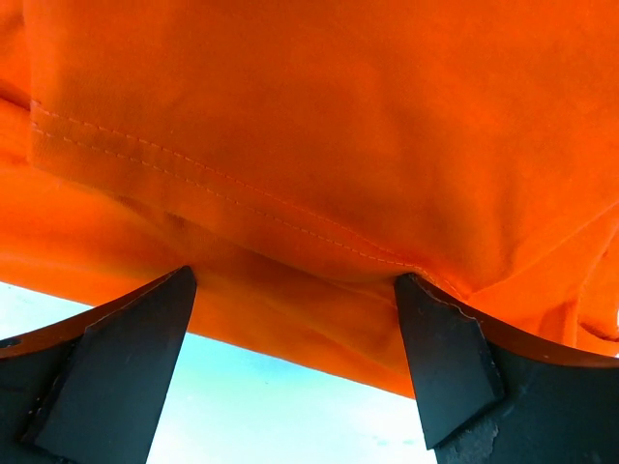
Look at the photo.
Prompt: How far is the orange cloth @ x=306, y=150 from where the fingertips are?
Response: 0.06 m.

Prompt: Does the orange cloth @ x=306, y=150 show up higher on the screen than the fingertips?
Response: Yes.

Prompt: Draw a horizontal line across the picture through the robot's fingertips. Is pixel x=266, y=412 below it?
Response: Yes.

